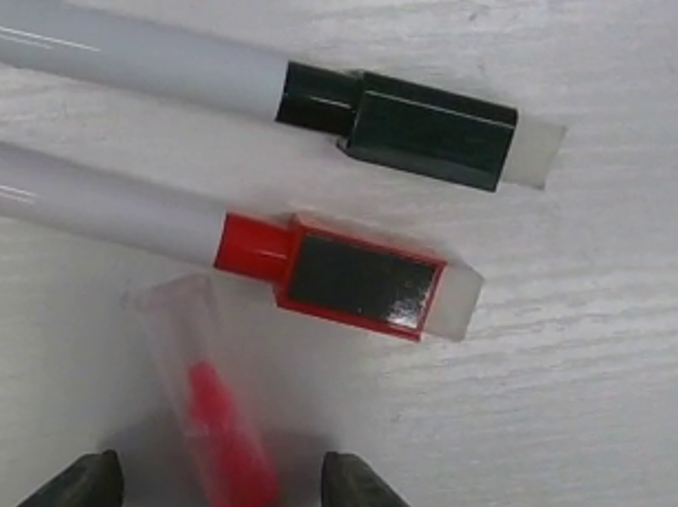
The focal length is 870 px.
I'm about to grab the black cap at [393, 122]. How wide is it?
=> 11 mm
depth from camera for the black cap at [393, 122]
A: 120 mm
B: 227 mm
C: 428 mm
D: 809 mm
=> A
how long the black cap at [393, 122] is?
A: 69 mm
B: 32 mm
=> B
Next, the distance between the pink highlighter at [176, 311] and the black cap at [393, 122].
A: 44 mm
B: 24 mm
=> A
